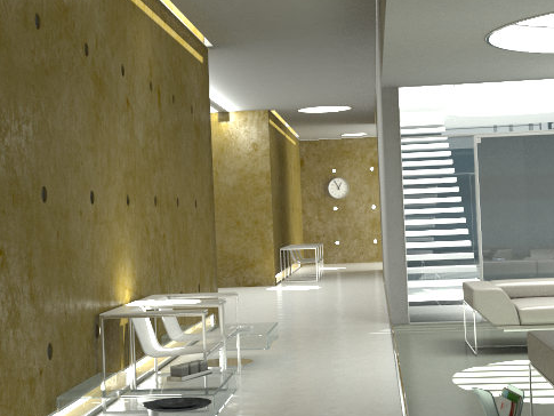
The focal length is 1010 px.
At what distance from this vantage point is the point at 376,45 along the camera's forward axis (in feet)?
40.1

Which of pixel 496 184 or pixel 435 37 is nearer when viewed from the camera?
pixel 435 37

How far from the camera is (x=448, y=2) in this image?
704 cm

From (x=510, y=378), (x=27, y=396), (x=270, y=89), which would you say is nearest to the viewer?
(x=27, y=396)

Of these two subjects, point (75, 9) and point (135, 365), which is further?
point (135, 365)

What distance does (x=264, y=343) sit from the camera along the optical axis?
8789mm

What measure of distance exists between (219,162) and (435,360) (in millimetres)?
10894

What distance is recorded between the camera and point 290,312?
44.2ft

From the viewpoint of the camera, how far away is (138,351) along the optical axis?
7.93 meters

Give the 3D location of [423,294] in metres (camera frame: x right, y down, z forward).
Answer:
(1.66, 0.98, 11.56)

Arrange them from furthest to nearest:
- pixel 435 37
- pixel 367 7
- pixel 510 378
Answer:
pixel 367 7, pixel 435 37, pixel 510 378

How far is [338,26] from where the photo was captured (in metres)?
11.0

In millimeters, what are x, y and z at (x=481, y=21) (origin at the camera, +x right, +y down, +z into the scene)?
(1567, -1433, 7786)

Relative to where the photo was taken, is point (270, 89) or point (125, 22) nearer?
point (125, 22)

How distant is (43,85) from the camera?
19.3 feet

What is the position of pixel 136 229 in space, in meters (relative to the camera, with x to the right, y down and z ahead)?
(-1.12, 0.17, 8.03)

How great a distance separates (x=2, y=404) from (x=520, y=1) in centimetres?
443

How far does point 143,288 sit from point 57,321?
2244mm

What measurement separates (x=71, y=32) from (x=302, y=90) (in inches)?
397

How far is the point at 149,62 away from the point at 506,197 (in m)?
4.70

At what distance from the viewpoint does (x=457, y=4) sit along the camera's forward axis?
710 centimetres

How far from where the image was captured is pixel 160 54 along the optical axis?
9254mm

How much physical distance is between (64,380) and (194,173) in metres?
4.98
